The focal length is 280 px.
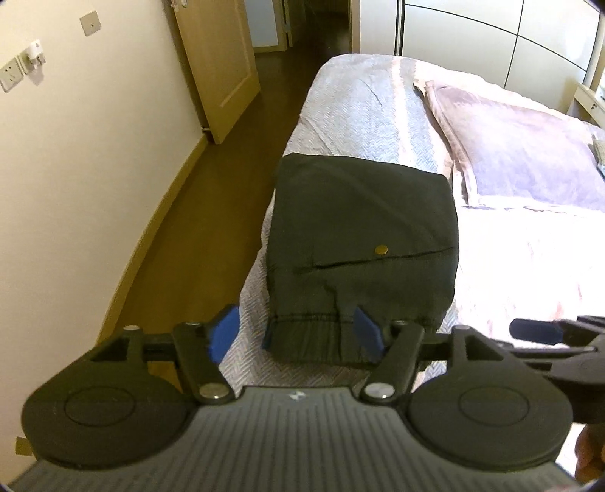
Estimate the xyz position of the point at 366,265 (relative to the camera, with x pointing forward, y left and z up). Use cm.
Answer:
(30.0, -7.5, -2.4)

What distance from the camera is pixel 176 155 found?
1448mm

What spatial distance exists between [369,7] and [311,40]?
1.582 metres

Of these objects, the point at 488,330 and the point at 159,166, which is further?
the point at 159,166

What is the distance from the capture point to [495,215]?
48.3 centimetres

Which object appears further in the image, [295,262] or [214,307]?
[214,307]

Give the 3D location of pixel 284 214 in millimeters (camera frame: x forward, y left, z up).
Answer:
(359, 15, 36)

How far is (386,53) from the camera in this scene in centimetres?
148.5

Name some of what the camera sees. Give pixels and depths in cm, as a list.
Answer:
- wooden floor (212, 197): 145.1 cm
- folded dark trousers (359, 242): 31.8 cm
- door (223, 57): 145.6 cm
- bed (363, 114): 69.3 cm

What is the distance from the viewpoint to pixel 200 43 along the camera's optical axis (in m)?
1.224

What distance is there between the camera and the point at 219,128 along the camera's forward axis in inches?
65.46

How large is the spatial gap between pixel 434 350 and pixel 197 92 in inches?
70.96

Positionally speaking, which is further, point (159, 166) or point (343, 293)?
point (159, 166)

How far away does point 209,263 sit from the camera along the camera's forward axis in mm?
1239

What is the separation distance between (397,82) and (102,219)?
1.268 meters

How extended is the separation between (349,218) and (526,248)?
43.1 centimetres

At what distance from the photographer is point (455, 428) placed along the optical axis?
0.140 feet

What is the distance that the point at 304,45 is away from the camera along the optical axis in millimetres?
2529
